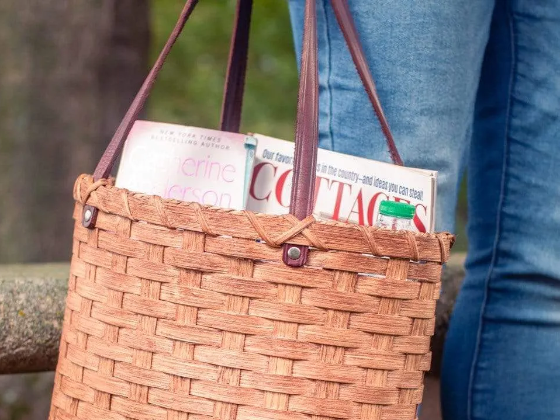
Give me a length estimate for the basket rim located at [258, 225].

Maybe 1.1 feet.

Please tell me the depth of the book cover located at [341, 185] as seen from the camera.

Close to 4.2 feet.

